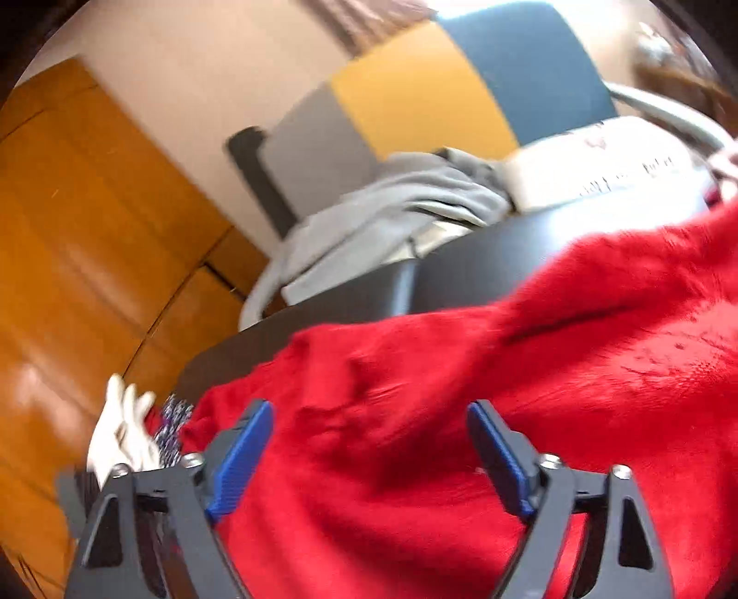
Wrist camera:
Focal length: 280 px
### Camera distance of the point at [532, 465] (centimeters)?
~6.7 cm

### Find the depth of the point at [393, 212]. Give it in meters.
~0.592 m

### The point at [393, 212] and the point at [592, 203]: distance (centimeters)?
~44.2 cm

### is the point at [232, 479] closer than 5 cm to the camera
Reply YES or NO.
NO

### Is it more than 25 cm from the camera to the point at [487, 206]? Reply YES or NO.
YES

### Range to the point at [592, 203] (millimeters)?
~204 mm

